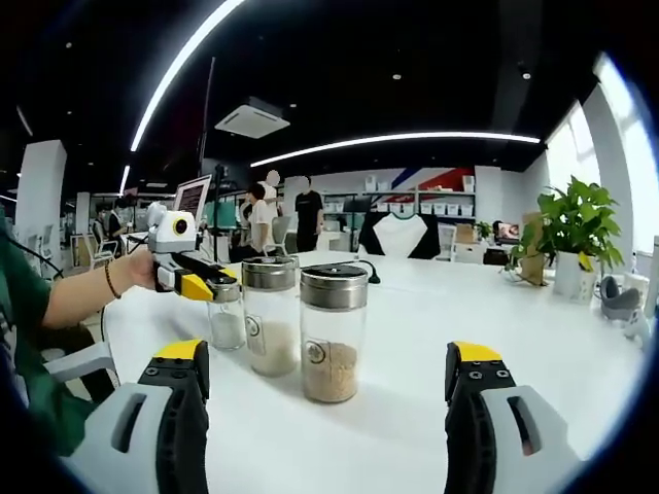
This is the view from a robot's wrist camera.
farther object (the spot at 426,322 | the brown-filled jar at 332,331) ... spot at 426,322
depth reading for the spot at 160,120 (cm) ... 219.7
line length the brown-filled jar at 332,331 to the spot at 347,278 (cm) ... 4.1
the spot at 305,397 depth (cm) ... 16.6
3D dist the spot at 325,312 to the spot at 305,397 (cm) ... 9.8
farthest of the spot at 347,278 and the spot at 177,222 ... spot at 177,222
